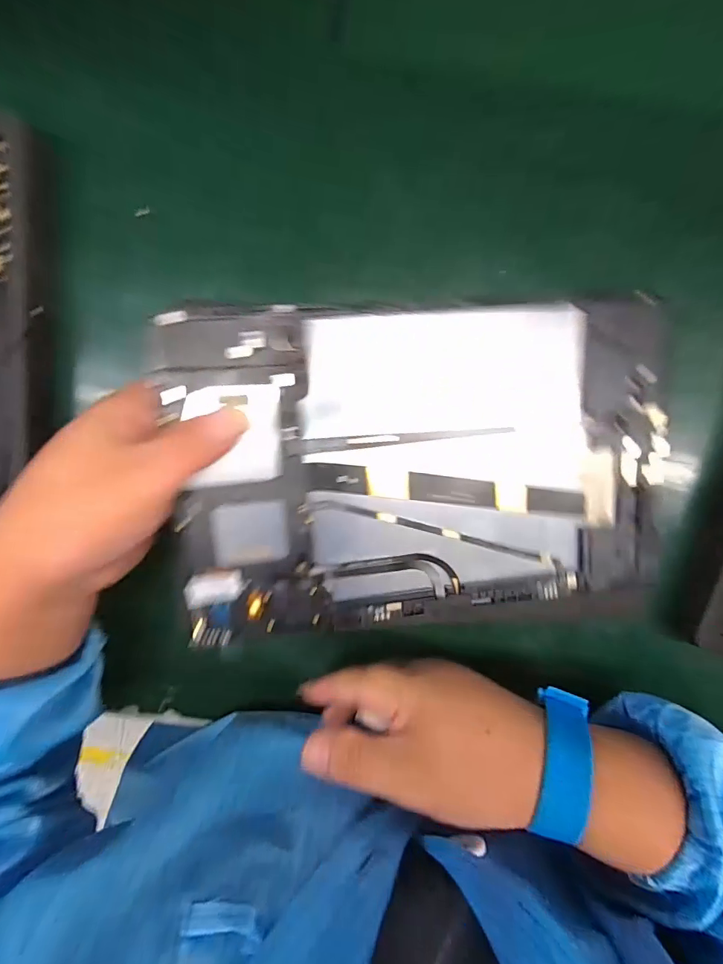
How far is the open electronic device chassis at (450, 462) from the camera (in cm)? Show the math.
Endpoints: (145, 374), (663, 361)
True size: about 24.9 cm
Size in the image = sqrt((663 - 145)^2 + (374 - 361)^2) = 518 px
Focal length: about 450 px
Distance = focal length * true size / size in the image = 450 * 24.9 / 518 = 21.6 cm
